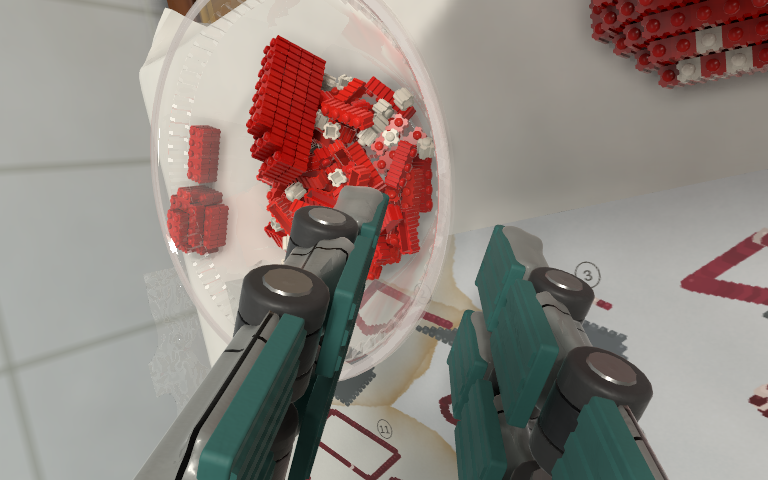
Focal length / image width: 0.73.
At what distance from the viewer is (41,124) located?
2.017 feet

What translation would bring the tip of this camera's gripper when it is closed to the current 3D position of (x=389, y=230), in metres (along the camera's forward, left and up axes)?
(0.079, 0.007, 0.024)

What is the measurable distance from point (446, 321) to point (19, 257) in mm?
522

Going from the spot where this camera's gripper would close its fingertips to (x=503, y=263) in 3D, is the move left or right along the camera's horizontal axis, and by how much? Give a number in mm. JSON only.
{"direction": "right", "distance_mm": 20}

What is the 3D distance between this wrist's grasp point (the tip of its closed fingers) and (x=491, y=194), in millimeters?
87

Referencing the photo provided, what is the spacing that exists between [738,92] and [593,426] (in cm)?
12.9

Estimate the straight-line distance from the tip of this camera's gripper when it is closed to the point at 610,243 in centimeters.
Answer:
8.5

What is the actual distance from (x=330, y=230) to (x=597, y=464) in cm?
6.7

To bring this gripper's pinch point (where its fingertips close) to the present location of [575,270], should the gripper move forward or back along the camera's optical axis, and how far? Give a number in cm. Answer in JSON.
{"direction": "forward", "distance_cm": 5.5}

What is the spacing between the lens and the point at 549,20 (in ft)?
0.638

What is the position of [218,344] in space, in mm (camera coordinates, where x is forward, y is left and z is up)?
(342, 100, -63)

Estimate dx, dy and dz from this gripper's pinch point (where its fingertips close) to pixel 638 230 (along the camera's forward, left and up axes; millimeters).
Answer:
(40, -76, 23)

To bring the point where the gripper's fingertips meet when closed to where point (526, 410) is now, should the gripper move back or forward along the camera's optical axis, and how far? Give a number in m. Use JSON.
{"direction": "back", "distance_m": 0.041}

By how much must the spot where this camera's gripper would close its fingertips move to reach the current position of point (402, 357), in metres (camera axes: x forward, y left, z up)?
(0.110, 0.000, -0.034)

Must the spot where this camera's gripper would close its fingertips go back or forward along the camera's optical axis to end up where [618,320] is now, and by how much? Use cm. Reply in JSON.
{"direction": "forward", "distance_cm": 4.9}

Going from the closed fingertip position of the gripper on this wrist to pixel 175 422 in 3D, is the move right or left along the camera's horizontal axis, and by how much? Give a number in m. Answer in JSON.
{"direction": "left", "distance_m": 0.035}

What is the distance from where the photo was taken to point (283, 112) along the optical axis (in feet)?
0.718

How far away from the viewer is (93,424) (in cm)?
60.4

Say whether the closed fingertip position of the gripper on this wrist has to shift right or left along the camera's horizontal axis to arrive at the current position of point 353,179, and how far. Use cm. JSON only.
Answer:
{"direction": "left", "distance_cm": 2.0}

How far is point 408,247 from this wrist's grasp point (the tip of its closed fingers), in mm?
80
